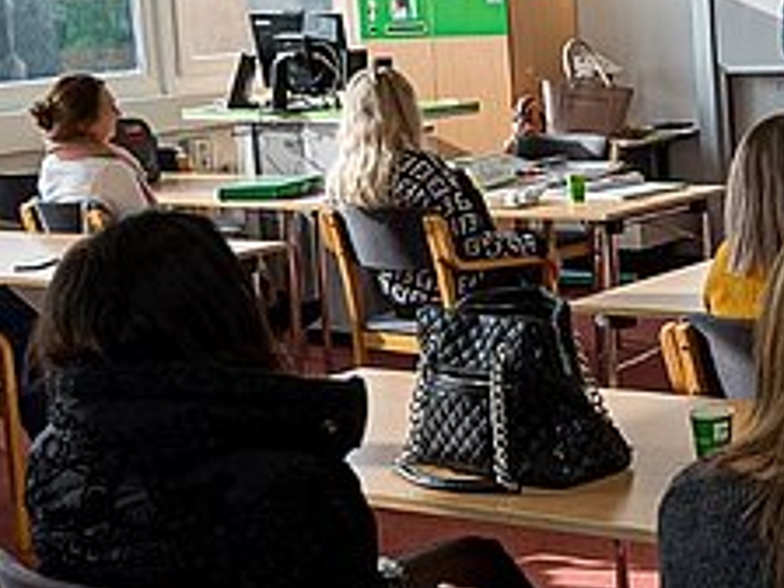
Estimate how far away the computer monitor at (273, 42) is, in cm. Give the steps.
Opposite edges: (265, 11), (265, 87)
Real span ≈ 31.3 cm
Span in pixels = 87 − 11 = 76 px
Focal length ≈ 2040 px
Distance from the camera = focal length × real span ÷ span in pixels = 2040 × 31.3 ÷ 76 = 840.2 cm
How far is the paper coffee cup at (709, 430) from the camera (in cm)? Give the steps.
Opposite edges: (709, 401), (708, 457)
Real span ≈ 8.8 cm
Span in pixels = √((709 − 708)² + (457 − 401)²) = 56 px
Distance from the camera = focal length × real span ÷ span in pixels = 2040 × 8.8 ÷ 56 = 320.6 cm
